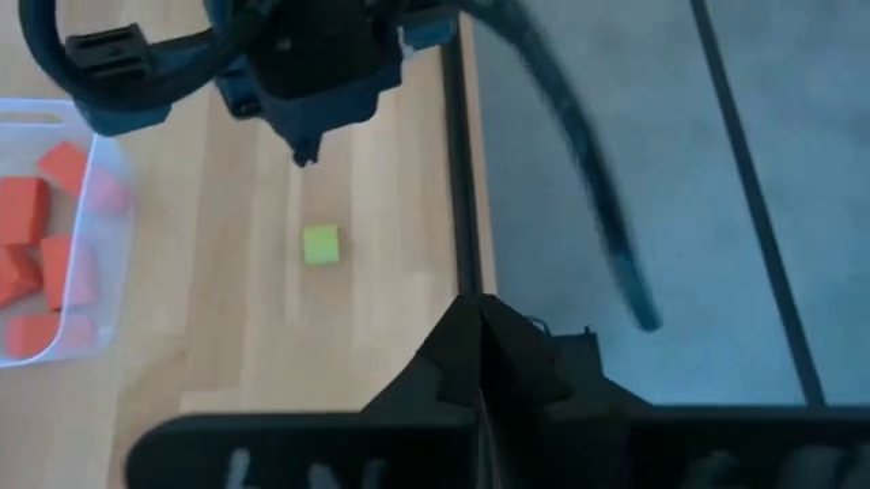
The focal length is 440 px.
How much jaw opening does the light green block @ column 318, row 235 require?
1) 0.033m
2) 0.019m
1

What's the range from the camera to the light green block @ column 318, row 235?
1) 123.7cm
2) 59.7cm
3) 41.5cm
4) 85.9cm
3

